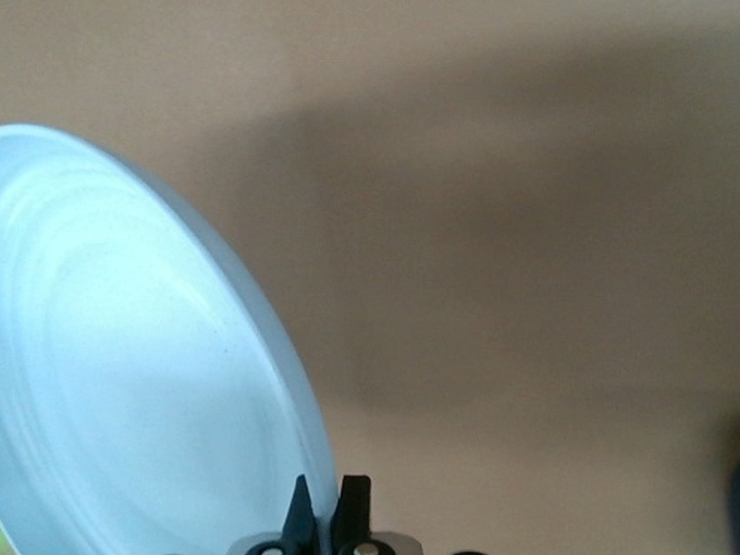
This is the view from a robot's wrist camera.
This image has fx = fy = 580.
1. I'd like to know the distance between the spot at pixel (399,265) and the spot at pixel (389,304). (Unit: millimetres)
30 mm
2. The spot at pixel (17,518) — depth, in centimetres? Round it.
23 cm
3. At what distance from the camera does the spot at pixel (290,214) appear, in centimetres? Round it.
40 cm
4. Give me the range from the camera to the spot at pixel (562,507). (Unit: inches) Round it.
15 in
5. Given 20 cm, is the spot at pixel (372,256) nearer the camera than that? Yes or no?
no
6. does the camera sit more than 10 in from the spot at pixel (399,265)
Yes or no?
yes
